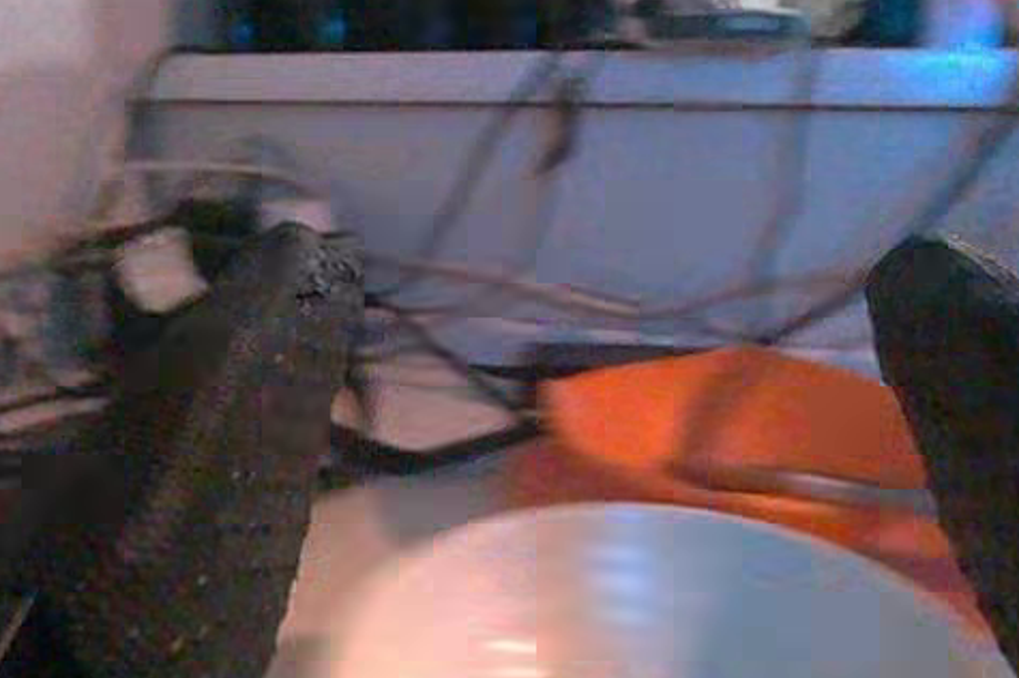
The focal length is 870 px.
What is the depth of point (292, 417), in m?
0.082
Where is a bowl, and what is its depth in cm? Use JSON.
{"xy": [586, 616], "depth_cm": 26.9}
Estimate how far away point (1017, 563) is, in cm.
7.3
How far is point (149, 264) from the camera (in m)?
0.541
